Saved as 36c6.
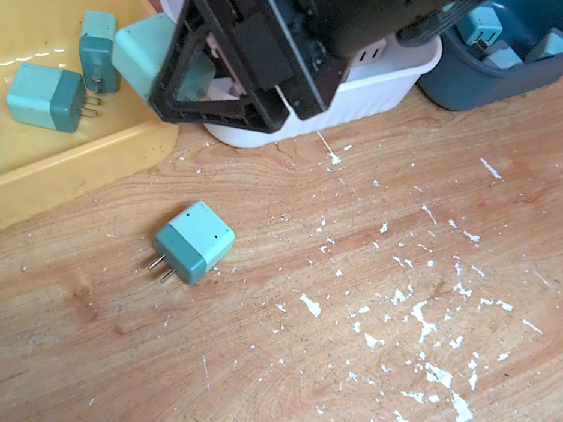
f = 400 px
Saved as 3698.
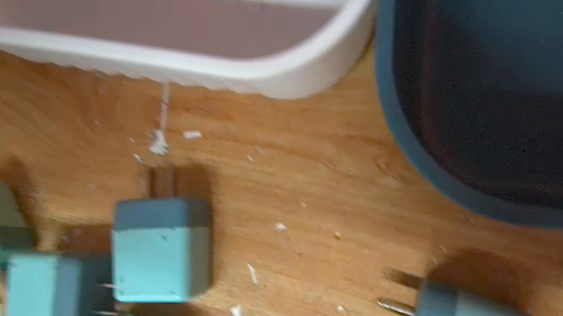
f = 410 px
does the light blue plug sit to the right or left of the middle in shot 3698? left
